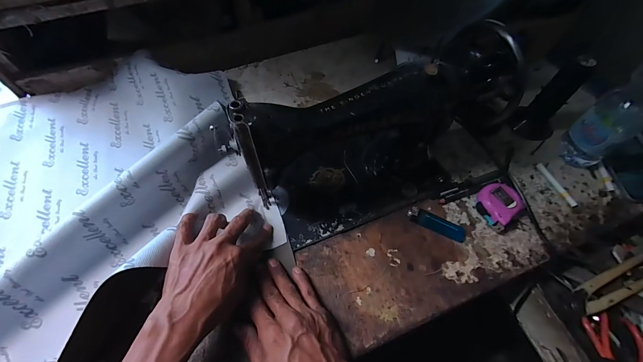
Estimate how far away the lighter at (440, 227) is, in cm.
42.2
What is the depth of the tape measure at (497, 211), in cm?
42.5
